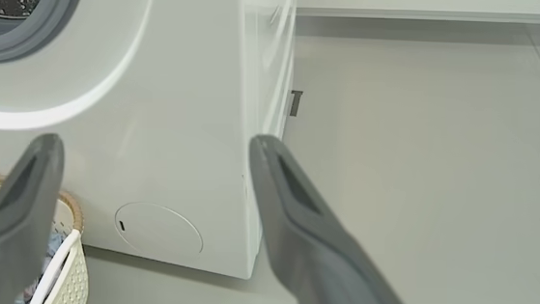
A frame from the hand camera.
From the lens, the spot at (521,70) is about 96.6 cm away.
The spot at (449,13) and the spot at (272,47) sit about 60.5 cm from each other.
The estimated distance from the spot at (428,112) to the spot at (164,162) is 54.7 cm.
The estimated depth of the spot at (164,162) from the camera is 46.3 cm.
The 3D distance between the spot at (262,34) and the spot at (521,70) comes to 69.3 cm.
Relative to the camera, the spot at (272,47) sits at a depth of 52.1 cm.
The spot at (262,34) has a depth from the camera of 42.9 cm.
Measured from the camera, the spot at (428,112) is 87.5 cm away.
